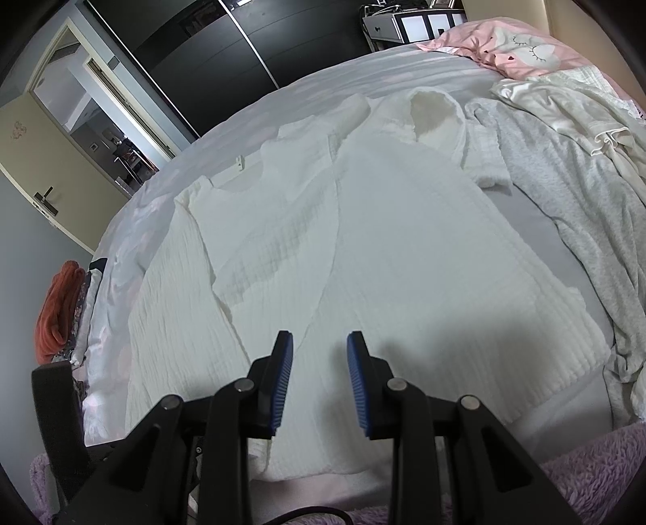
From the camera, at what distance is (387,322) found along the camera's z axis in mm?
175

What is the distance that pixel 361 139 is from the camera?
11.71 inches

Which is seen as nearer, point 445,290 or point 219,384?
point 445,290

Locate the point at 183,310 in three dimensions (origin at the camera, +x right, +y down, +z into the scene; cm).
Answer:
(-17.2, 4.7, 27.6)

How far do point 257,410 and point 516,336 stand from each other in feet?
0.54

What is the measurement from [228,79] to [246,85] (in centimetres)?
14.2

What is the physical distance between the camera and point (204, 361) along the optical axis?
225 millimetres

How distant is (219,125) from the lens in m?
0.75

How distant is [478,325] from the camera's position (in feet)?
0.47

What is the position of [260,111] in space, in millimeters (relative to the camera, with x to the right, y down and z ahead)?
(-175, -476, 607)

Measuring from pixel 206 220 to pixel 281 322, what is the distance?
0.813 ft

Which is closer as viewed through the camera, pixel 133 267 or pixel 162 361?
pixel 162 361

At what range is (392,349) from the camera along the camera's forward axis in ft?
0.54

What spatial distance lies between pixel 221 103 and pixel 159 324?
177.1 cm

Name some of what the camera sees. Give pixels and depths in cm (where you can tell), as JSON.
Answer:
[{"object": "white crinkle-knit garment", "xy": [404, 242], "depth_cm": 20.2}, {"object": "pink pillow", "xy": [517, 45]}, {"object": "grey garment", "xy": [565, 194]}, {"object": "orange cloth", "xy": [57, 307]}]

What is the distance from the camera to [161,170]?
0.81 metres

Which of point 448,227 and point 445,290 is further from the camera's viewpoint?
point 448,227

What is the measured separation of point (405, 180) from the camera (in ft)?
0.77
